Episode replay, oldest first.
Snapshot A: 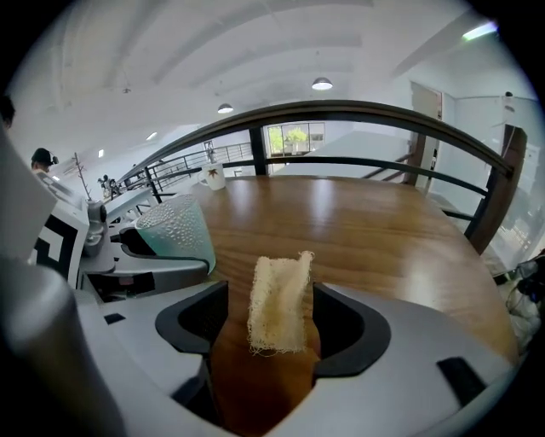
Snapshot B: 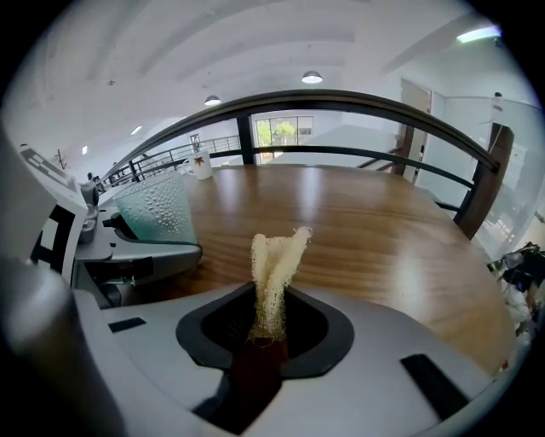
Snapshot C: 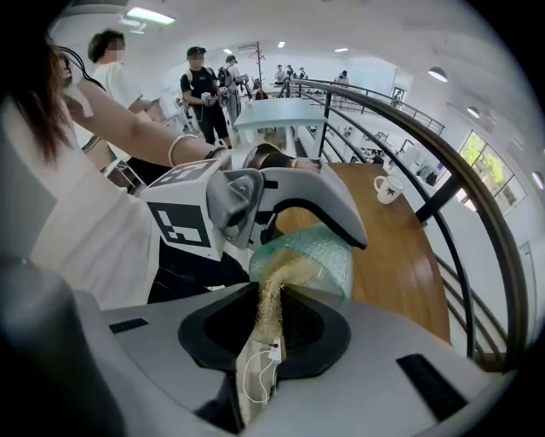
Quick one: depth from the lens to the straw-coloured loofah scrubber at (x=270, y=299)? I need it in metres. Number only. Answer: 0.092
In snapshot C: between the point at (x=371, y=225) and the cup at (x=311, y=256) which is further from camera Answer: point at (x=371, y=225)
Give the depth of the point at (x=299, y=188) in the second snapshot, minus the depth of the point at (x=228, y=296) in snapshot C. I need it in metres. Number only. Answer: 0.199
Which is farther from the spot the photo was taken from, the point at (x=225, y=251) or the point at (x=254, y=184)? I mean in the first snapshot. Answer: point at (x=254, y=184)
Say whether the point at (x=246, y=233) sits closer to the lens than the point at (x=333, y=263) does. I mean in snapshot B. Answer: No.
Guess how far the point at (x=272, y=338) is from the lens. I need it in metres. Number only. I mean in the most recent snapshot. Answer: 0.087
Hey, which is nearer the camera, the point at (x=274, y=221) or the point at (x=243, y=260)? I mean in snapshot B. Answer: point at (x=243, y=260)
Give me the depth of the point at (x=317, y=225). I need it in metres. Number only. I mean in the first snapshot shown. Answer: 0.212
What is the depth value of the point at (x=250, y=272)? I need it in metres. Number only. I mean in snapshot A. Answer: 0.150
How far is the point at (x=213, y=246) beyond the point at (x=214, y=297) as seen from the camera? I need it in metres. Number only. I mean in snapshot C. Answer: 0.044
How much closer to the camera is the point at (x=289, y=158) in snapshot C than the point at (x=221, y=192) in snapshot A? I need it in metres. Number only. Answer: 0.304
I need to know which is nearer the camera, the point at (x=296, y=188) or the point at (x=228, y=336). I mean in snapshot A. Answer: point at (x=228, y=336)
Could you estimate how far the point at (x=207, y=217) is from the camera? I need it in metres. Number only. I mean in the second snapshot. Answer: 0.212
